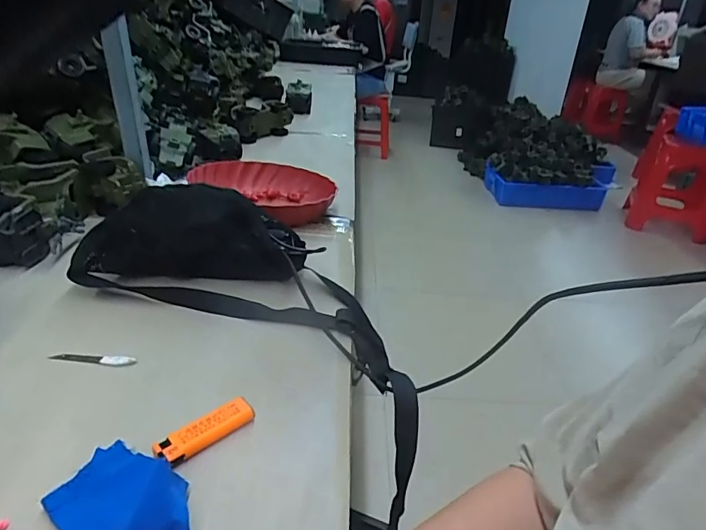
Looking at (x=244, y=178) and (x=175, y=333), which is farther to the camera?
(x=244, y=178)

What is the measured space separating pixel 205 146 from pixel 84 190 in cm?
31.5

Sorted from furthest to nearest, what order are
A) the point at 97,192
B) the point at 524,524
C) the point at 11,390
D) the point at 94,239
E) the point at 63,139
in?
the point at 63,139
the point at 97,192
the point at 94,239
the point at 11,390
the point at 524,524

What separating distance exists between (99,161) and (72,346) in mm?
414

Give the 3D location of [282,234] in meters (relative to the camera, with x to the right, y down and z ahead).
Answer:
(-0.090, -0.039, 0.607)

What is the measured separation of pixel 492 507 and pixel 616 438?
138mm

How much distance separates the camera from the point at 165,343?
1.654 ft

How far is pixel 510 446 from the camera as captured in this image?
2.544 feet

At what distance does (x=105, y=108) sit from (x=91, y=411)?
74.0 centimetres

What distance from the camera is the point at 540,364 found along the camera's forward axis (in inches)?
28.88

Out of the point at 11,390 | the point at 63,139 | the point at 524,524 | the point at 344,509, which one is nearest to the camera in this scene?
the point at 524,524

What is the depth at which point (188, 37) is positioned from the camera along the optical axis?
1354 mm

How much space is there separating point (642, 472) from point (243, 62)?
1.750 metres

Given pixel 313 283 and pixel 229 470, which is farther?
pixel 313 283

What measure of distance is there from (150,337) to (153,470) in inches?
7.30

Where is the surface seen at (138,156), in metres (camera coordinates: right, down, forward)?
(-0.362, -0.183, 0.804)

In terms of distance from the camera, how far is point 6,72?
851 millimetres

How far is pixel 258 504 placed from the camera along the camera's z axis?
0.356m

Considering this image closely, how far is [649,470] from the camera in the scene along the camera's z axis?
0.219m

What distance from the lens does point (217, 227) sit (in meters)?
0.578

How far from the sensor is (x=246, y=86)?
1.658 m

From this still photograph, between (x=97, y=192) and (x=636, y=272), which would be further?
(x=636, y=272)

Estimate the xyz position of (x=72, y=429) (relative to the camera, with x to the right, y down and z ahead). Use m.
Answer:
(-0.234, 0.137, 0.399)
